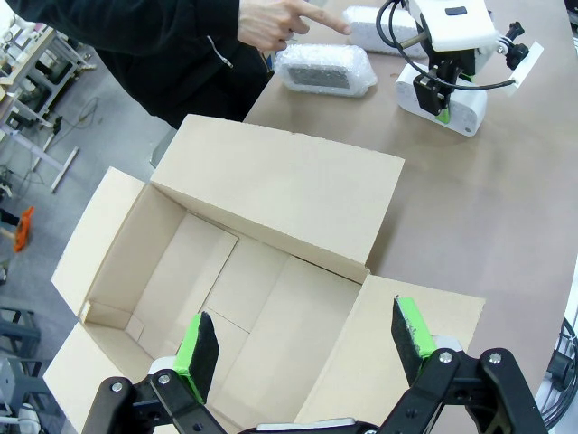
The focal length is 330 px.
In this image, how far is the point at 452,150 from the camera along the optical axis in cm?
43.2

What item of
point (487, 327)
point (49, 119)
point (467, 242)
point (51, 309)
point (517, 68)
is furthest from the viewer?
point (49, 119)

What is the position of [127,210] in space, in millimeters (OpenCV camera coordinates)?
(-246, -16, 460)

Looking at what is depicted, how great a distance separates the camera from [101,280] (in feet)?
1.467

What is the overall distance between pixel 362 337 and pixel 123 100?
9.841ft

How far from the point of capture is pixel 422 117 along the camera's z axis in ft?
1.538

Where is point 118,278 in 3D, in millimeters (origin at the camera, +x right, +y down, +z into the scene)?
(-274, 93, 474)

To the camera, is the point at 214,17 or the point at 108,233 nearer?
the point at 214,17

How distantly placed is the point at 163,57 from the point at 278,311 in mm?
576

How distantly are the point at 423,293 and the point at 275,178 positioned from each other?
8.27 inches

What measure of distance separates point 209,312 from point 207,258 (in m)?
0.086

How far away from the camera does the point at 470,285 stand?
1.172 feet

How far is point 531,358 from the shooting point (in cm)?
29.3

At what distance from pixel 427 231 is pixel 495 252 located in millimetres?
97

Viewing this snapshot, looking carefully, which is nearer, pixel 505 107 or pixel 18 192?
pixel 505 107

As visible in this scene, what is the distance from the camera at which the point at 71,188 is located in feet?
7.664

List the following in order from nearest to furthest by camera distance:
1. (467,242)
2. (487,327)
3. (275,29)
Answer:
(487,327) < (467,242) < (275,29)

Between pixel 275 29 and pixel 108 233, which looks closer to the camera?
pixel 275 29

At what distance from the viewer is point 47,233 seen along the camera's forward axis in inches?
88.29

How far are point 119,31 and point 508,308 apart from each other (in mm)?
644

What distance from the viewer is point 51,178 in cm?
255.7

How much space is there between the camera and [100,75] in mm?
3050

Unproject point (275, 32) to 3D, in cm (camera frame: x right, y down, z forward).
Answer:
(-1.9, -26.3, 40.5)
